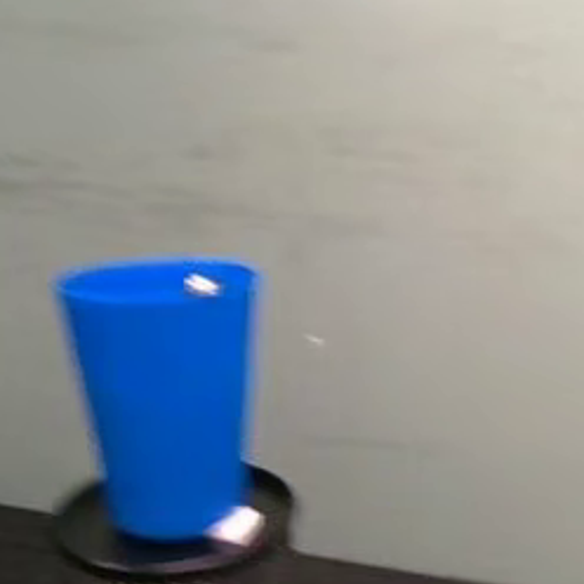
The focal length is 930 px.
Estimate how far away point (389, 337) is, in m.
0.773
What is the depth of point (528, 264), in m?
0.724
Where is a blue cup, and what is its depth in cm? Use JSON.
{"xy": [161, 330], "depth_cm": 26.8}
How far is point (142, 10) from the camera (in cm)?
75.3
